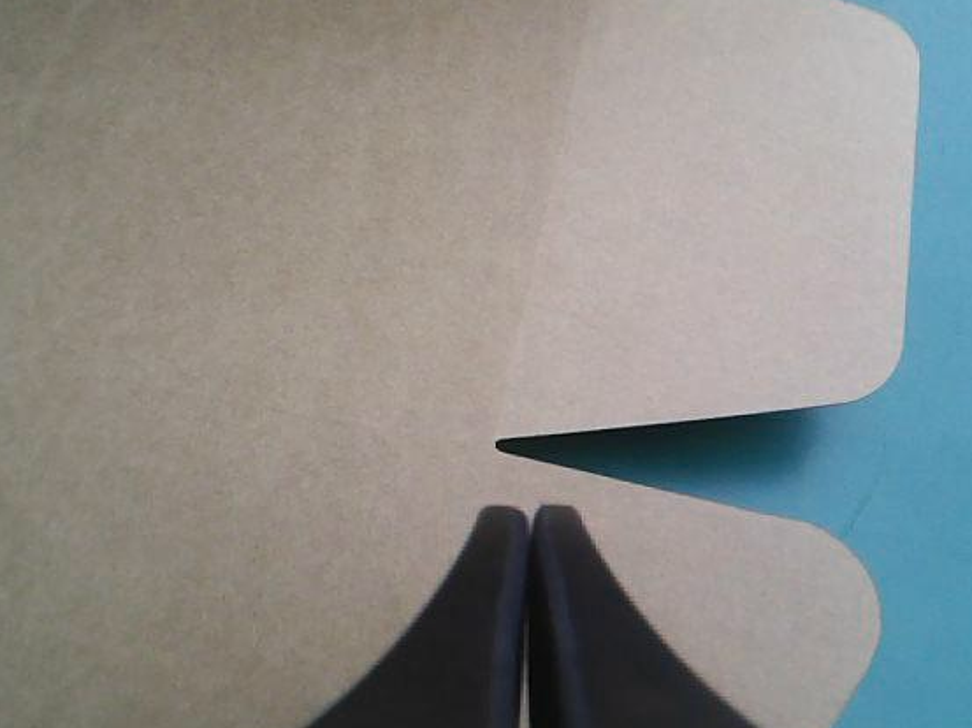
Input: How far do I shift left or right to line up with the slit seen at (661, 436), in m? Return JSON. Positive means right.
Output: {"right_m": 0.038}
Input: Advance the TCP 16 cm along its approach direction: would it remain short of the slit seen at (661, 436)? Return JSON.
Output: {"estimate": false}
